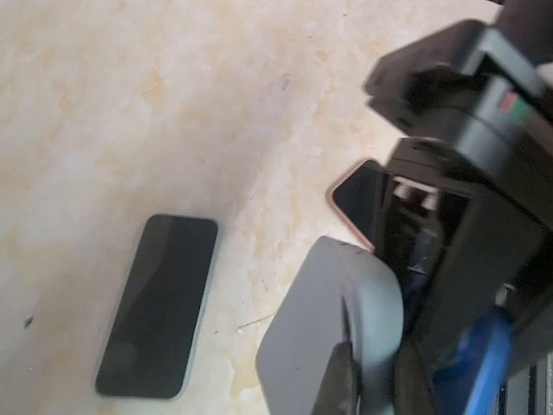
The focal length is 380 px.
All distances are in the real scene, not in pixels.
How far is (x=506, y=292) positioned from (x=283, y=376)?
74mm

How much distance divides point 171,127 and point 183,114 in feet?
0.07

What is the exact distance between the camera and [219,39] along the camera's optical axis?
1.658ft

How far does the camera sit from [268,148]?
44.9cm

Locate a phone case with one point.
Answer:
[320,297]

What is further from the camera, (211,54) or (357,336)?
(211,54)

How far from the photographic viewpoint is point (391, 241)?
0.417ft

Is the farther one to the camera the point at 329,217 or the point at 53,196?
the point at 53,196

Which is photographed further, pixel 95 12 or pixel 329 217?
pixel 95 12

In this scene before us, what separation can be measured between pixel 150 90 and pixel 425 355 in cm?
45.8

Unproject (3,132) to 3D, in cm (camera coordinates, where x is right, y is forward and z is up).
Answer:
(-27.9, 47.5, 8.1)

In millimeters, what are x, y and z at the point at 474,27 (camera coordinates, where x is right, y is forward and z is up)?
(45, 75, 39)

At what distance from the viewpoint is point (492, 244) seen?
0.09m

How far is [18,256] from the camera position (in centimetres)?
42.9

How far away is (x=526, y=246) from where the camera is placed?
86mm

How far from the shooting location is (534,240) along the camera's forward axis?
0.280 ft

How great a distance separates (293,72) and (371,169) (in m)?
0.17

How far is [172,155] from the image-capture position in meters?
0.45
